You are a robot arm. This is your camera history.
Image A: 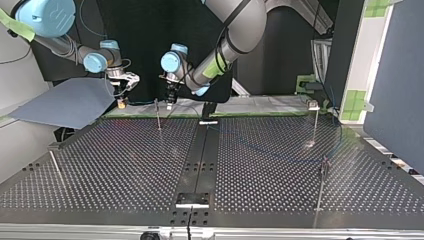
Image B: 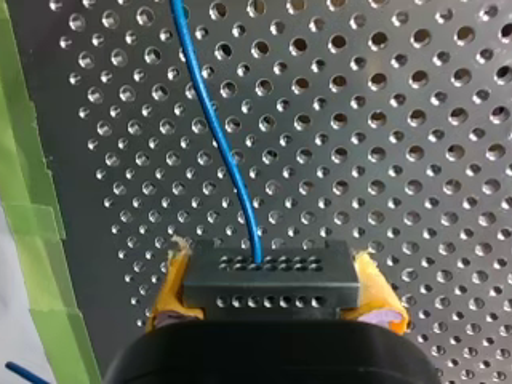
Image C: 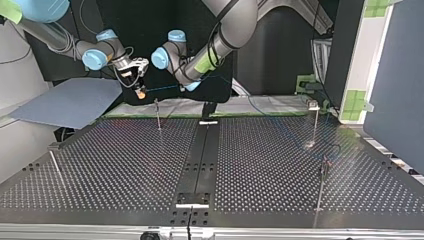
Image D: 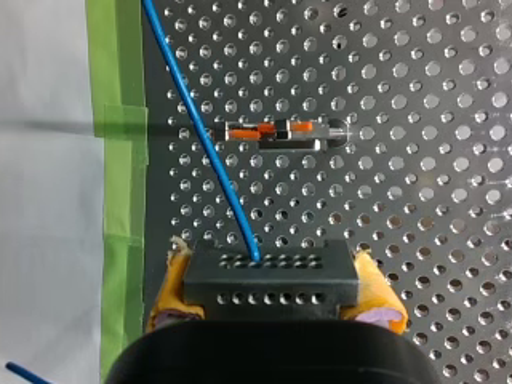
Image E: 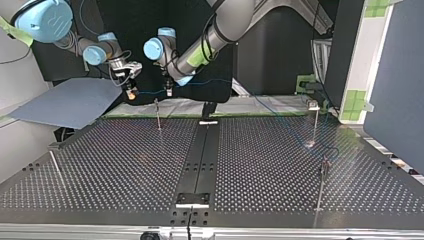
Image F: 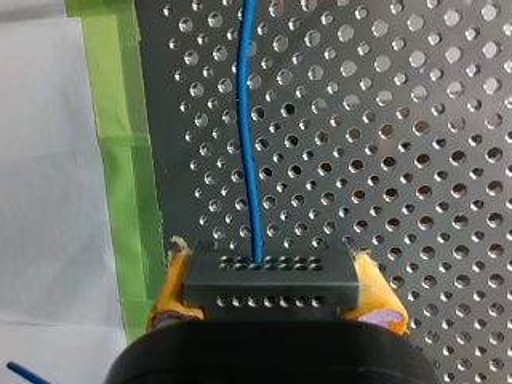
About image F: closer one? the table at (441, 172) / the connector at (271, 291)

connector

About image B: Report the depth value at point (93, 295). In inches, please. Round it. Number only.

14

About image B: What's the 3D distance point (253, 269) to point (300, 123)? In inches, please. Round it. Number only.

6

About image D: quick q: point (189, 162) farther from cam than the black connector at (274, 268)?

Yes.

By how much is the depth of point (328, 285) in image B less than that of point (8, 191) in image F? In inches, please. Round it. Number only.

11

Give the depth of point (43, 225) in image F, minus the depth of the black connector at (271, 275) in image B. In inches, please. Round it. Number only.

11

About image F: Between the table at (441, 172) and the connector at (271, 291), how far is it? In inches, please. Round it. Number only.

9

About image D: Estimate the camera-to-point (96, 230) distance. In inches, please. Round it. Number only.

17

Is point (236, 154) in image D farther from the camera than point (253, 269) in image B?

Yes.

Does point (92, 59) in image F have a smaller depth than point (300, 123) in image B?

No.

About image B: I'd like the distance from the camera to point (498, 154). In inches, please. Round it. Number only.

10

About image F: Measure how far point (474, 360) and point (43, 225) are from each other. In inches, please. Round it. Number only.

13

